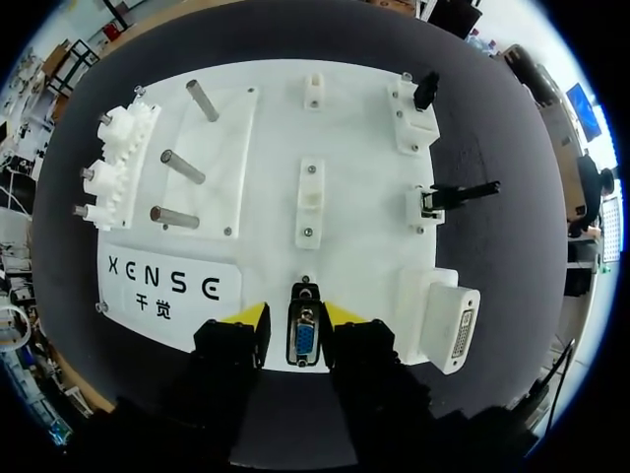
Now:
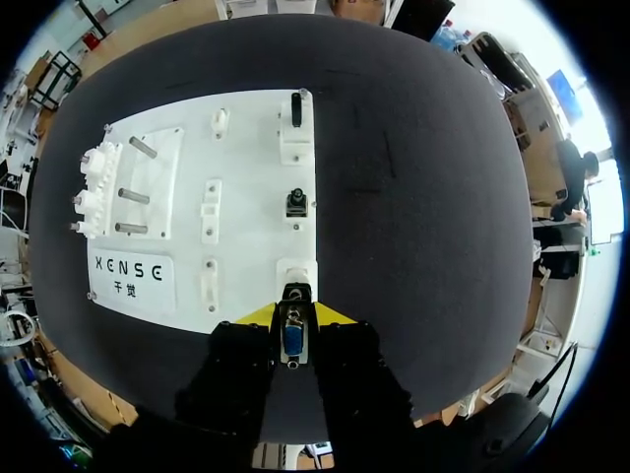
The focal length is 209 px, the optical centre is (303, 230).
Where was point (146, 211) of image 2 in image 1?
[198, 195]
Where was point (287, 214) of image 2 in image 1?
[422, 213]
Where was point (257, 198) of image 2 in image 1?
[374, 191]
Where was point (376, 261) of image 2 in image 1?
[477, 272]
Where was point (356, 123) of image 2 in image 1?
[454, 122]
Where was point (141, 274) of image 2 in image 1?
[182, 288]
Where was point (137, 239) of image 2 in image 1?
[179, 236]
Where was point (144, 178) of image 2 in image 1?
[195, 150]
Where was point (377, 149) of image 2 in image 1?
[474, 152]
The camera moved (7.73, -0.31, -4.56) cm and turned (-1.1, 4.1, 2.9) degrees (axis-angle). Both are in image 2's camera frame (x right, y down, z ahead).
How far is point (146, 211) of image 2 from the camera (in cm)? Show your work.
In image 1: (198, 195)
Lens distortion: too large to triangulate
Depth by eye ≈ 16.6 cm
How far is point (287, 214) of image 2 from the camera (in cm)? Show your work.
In image 1: (422, 213)
Lens distortion: too large to triangulate
Depth by eye ≈ 16.4 cm
